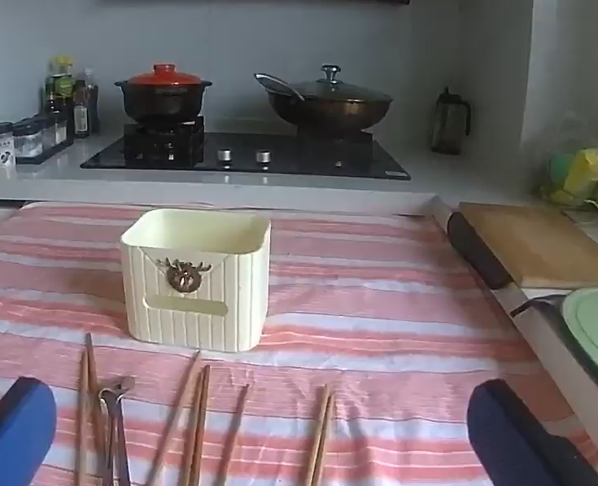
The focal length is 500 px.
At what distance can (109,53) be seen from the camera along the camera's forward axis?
4.586 ft

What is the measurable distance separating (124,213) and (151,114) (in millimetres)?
347

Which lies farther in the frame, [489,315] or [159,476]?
[489,315]

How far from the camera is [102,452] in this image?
396mm

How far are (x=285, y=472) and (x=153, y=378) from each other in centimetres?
18.6

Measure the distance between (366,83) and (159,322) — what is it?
45.17 inches

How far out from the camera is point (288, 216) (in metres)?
0.984

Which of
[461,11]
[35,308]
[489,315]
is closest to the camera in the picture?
[35,308]

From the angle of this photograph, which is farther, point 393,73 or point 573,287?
point 393,73

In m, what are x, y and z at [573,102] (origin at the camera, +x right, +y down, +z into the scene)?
(0.652, -0.324, 1.019)

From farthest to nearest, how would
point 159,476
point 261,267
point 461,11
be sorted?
point 461,11 → point 261,267 → point 159,476

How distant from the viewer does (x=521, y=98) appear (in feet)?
3.420

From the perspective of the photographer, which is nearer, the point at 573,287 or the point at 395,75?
the point at 573,287

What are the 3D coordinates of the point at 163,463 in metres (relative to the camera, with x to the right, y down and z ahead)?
(-0.114, 0.193, 0.394)

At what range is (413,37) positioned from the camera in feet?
4.667

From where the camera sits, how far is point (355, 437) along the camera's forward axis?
0.446 meters

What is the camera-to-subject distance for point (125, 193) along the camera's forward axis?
97.7 centimetres

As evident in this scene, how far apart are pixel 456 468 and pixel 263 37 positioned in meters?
1.321

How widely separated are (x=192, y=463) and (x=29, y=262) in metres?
0.491

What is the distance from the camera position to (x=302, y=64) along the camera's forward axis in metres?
1.448

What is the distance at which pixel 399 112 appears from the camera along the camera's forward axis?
1507mm

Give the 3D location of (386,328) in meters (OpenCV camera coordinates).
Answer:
(0.113, 0.109, 0.629)

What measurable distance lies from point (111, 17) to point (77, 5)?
0.417ft
